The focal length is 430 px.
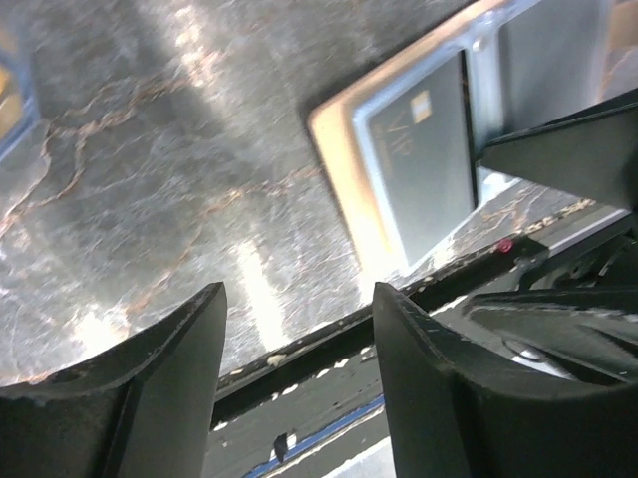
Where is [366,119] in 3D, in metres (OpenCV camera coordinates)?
(0.017, -0.044, 0.161)

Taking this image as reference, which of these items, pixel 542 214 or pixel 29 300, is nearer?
pixel 29 300

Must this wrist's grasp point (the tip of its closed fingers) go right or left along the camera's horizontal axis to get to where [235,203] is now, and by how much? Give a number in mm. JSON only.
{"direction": "left", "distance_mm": 24}

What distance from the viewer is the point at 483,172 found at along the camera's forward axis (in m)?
0.216

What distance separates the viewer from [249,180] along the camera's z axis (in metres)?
0.160

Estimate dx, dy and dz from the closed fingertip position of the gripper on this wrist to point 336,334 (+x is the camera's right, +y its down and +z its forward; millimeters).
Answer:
(17, 35, 98)

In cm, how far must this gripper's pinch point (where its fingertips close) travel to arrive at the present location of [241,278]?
4.2

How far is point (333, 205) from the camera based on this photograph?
0.187m

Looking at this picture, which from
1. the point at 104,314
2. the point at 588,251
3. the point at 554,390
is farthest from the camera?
the point at 588,251

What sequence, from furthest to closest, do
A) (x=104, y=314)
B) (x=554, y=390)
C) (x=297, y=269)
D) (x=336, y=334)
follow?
(x=336, y=334)
(x=297, y=269)
(x=104, y=314)
(x=554, y=390)

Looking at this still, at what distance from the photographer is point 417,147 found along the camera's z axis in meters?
0.182

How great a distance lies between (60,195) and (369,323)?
18.1cm

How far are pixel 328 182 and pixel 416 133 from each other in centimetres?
4.1

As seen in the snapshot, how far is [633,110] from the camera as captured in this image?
174mm

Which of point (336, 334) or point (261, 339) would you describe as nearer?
point (261, 339)

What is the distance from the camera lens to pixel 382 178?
18.2cm

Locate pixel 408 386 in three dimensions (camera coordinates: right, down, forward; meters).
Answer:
(0.021, 0.035, 0.102)

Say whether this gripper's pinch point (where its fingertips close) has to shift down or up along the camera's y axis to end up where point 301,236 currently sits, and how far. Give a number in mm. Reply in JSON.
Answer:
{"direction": "up", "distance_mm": 20}

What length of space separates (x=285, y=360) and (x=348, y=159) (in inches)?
4.90

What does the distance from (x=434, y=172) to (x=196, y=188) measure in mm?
106

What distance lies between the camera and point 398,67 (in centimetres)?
16.2

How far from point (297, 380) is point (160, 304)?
0.104m

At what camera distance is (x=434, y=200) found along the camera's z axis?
0.207 meters

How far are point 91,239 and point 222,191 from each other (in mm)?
47

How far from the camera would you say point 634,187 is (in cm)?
19.8

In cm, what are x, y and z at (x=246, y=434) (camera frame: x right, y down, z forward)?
(-4.1, 11.1, 24.1)

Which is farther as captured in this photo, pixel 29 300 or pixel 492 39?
pixel 492 39
